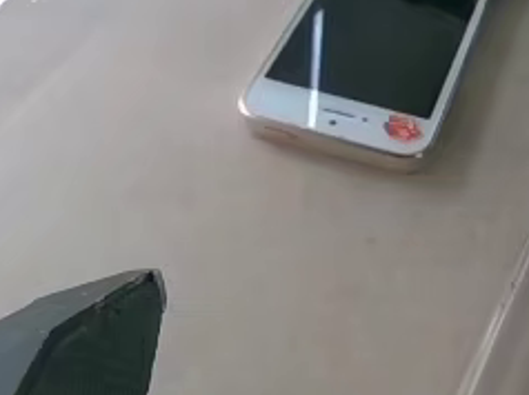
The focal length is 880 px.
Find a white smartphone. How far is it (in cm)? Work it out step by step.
Position in the image: (356, 80)
Edge pixels: (300, 9), (462, 70)
Size in the image = √((462 - 300)² + (70 - 9)²) = 173 px
Real size ≈ 5.5 cm
Depth = focal length × real size / size in the image = 880 × 5.5 / 173 = 28.0 cm
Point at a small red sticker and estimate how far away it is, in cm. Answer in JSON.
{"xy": [401, 125], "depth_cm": 24.5}
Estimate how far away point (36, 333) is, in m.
0.076
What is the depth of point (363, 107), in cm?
24.8
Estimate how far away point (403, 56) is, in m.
0.264
